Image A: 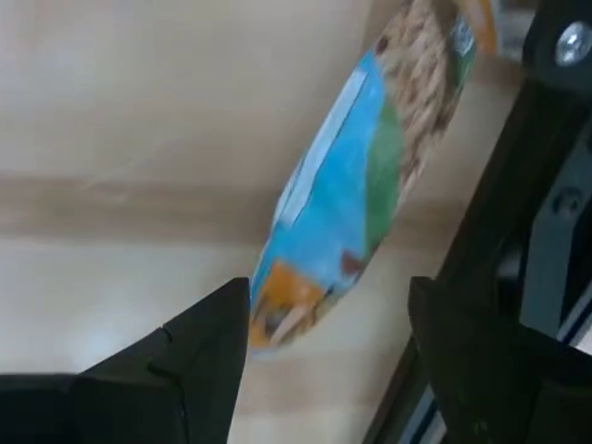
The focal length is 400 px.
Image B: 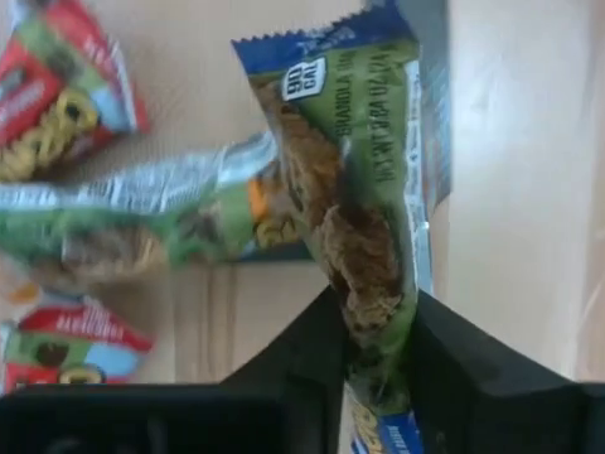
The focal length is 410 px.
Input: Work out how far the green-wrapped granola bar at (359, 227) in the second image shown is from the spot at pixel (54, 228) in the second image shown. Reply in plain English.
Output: roughly 92 mm
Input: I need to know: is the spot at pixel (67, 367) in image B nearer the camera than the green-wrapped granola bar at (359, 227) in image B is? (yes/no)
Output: no
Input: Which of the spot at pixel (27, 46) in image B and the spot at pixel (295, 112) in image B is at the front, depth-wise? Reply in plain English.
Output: The nearer one is the spot at pixel (295, 112) in image B.
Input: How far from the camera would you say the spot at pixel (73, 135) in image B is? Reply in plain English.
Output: Looks like 118 mm.
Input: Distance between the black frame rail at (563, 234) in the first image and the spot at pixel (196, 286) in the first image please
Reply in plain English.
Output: Somewhere around 136 mm.
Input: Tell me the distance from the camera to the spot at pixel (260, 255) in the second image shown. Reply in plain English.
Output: It's roughly 135 mm from the lens.
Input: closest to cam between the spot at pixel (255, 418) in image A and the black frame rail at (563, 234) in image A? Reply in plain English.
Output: Looks like the black frame rail at (563, 234) in image A.
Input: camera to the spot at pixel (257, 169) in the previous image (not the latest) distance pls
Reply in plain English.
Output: It's about 129 mm away.
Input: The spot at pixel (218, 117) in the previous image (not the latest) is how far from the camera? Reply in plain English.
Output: Roughly 117 mm from the viewpoint.
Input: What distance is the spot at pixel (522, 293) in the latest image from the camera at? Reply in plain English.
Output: The depth is 134 mm.
